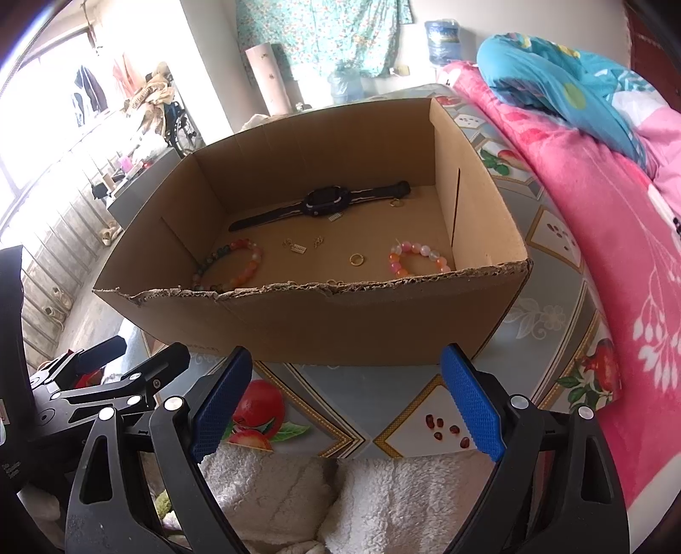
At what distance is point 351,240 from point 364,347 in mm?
135

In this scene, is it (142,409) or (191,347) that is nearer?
(142,409)

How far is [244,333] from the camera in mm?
146

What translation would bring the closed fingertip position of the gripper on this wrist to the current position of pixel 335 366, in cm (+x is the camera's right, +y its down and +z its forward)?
(-1.1, 2.7, 5.8)

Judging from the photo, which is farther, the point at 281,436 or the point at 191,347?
the point at 191,347

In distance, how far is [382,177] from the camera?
28.4 centimetres

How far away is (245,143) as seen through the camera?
25.7cm

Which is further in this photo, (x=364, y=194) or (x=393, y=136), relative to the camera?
(x=364, y=194)

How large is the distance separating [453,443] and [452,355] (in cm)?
8.9

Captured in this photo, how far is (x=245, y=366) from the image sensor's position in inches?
3.98

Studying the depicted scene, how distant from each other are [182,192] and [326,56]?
1.988 meters

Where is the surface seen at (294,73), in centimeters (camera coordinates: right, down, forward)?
(-42.5, -162.7, 156.6)

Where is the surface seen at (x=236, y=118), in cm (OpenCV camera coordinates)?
(-81.4, -117.9, 151.9)

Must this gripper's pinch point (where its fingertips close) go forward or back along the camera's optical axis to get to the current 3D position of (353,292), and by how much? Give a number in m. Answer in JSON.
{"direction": "back", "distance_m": 0.031}

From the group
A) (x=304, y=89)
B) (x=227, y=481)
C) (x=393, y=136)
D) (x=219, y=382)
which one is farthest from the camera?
(x=304, y=89)

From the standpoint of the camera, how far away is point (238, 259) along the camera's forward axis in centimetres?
27.7

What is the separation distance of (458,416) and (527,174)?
0.281 metres

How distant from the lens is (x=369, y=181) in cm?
29.0

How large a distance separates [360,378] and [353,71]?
6.770ft

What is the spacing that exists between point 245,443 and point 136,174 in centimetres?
161.9

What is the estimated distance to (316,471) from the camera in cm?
15.0

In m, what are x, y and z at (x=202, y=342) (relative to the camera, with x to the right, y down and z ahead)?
(-0.115, 0.050, 0.180)

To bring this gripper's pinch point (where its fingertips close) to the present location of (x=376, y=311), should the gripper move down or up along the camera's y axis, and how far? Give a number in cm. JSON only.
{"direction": "up", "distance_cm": 2.3}

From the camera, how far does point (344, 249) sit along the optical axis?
252mm

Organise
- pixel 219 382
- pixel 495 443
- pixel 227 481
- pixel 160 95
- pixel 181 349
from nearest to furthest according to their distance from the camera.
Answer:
pixel 495 443 < pixel 219 382 < pixel 181 349 < pixel 227 481 < pixel 160 95

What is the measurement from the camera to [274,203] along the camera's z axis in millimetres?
325

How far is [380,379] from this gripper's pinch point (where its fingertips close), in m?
0.061
